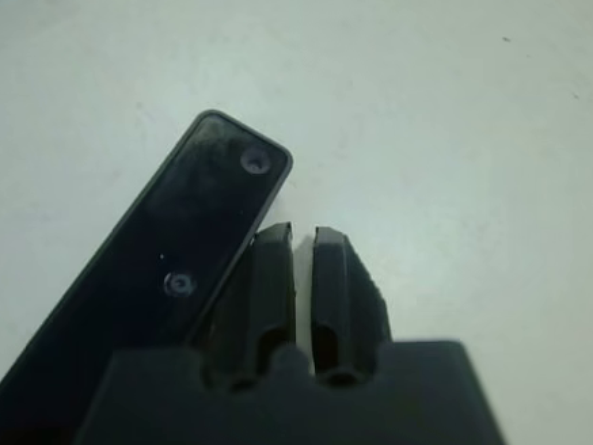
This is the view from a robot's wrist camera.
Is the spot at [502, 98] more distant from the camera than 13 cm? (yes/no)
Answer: yes
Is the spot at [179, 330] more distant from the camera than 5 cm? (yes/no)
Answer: yes
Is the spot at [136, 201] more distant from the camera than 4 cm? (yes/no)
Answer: yes
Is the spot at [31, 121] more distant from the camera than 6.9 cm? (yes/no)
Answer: yes
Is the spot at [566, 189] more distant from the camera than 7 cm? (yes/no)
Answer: yes
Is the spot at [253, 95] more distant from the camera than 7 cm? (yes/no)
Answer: yes
